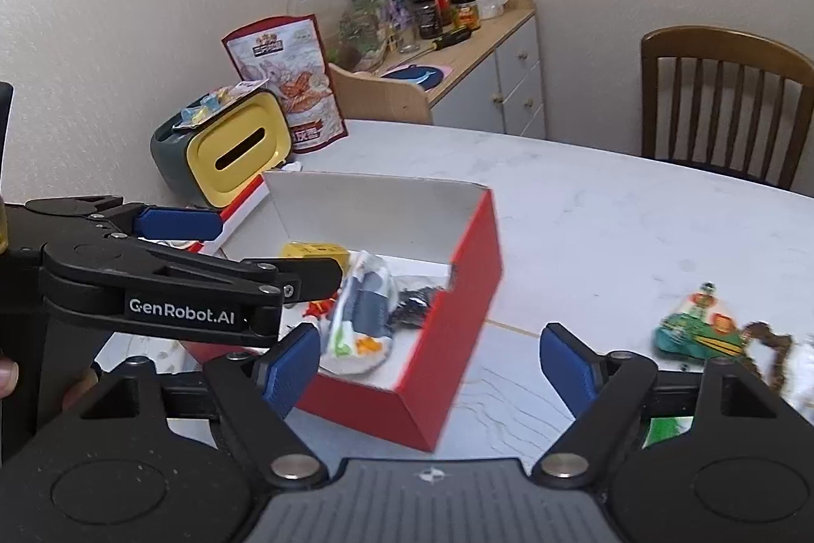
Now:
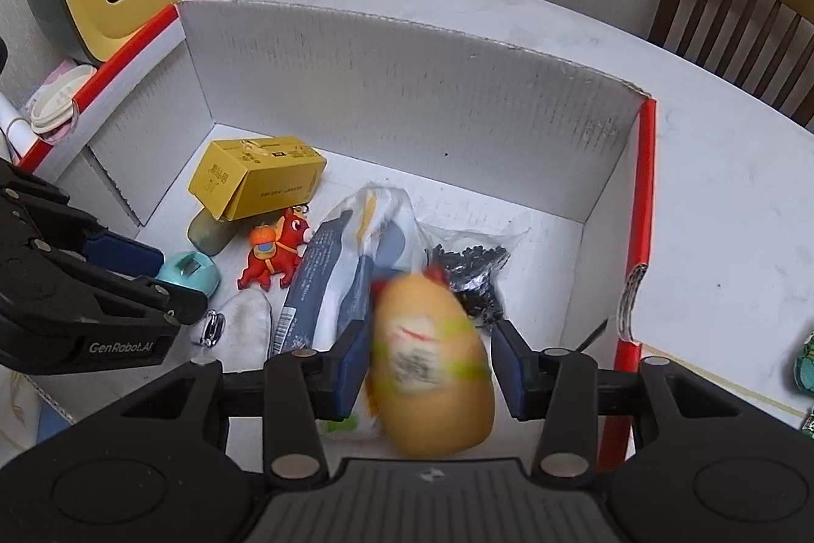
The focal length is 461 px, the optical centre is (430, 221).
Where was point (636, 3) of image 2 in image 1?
[632, 105]
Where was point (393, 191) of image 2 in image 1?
[373, 256]
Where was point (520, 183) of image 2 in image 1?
[453, 252]
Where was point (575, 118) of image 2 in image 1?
[460, 208]
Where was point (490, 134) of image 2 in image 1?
[428, 226]
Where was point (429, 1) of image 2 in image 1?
[423, 151]
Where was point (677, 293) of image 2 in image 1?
[560, 302]
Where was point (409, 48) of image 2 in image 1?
[377, 187]
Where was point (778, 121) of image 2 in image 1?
[683, 174]
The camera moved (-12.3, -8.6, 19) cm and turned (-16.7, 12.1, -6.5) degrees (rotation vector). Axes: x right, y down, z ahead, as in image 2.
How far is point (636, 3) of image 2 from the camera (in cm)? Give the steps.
In image 1: (632, 105)
Lens distortion: too large to triangulate
Estimated depth ≈ 92.5 cm
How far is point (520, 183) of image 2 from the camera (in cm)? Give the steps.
In image 1: (453, 252)
Lens distortion: small
With the camera's turn undone = (453, 252) rotated by (16.7, -12.1, 6.5) degrees = (358, 112)
Disparity in x = 358 - 520 = -162 px
Pixels from centre = 358 - 430 = -72 px
Depth = (focal length * move right - pixels from centre * move ahead) / disparity = (461 * (-12.3) - (-72) * 19) / (-162) = (-5670.3 - (-1368)) / (-162) = -4302.3 / (-162) = 26.6 cm
